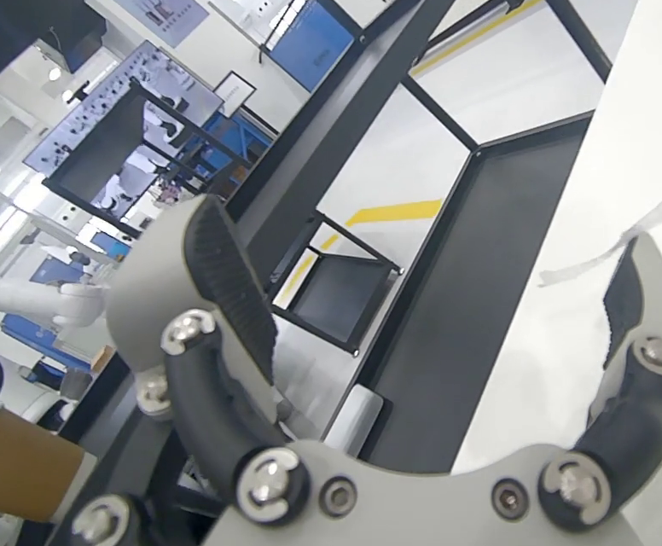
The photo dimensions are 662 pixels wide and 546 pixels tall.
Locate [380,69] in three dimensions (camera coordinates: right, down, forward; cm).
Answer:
(4.1, -17.9, 33.8)

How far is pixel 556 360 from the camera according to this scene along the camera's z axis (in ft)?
0.559

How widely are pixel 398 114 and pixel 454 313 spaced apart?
2367mm

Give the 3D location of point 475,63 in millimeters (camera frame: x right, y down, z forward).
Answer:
(832, -1239, 2166)

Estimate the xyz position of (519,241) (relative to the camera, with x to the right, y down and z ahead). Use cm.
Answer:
(28.3, -4.3, 57.8)

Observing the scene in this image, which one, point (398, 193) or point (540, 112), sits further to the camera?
point (398, 193)

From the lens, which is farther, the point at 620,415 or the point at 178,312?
the point at 178,312

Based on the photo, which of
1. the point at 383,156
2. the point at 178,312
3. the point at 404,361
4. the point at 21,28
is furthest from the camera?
the point at 383,156

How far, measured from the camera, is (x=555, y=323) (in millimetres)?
180

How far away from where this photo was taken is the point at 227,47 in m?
3.512

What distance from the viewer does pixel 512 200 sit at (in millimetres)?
646

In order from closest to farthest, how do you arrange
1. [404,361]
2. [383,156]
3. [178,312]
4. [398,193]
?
[178,312] < [404,361] < [398,193] < [383,156]

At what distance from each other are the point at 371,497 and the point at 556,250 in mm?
185

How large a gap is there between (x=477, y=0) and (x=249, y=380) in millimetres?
3003

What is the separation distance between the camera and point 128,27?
3.216 m

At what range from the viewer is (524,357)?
186 millimetres

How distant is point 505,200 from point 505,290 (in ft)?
0.647

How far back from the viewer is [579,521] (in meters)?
0.051

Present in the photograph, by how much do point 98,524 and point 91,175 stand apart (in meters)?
1.394

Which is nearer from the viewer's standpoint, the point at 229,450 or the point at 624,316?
the point at 229,450

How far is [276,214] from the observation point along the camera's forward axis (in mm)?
311

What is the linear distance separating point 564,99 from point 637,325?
5.122ft

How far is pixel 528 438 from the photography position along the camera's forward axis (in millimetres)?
165
